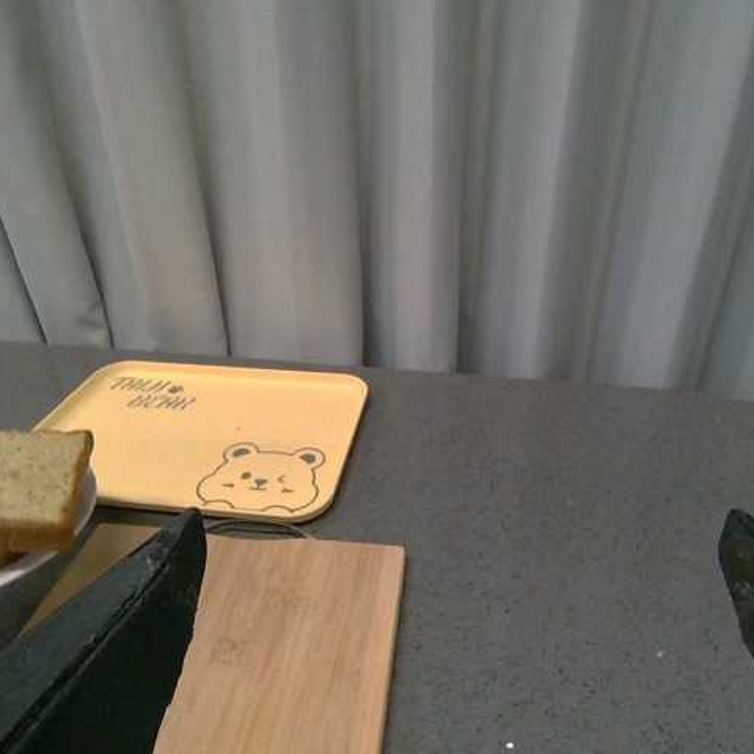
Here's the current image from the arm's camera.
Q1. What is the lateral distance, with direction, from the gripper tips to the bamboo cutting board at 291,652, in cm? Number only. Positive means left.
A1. +7.3

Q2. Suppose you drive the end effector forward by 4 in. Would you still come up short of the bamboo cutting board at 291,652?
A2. Yep.

